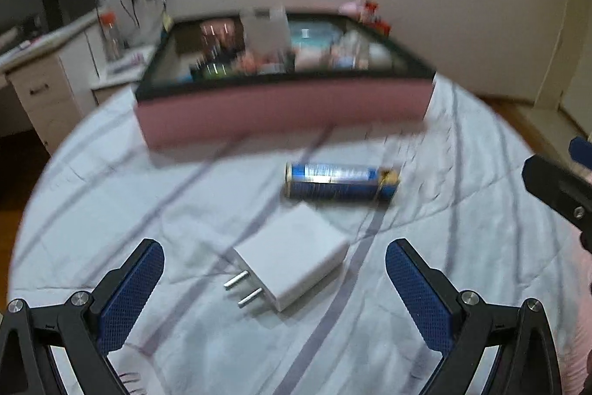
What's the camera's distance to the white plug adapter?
12.2 cm
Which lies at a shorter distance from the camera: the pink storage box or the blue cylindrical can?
the blue cylindrical can
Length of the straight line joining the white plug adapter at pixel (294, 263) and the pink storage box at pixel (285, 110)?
13.1 cm
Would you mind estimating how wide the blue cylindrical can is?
2.4 cm
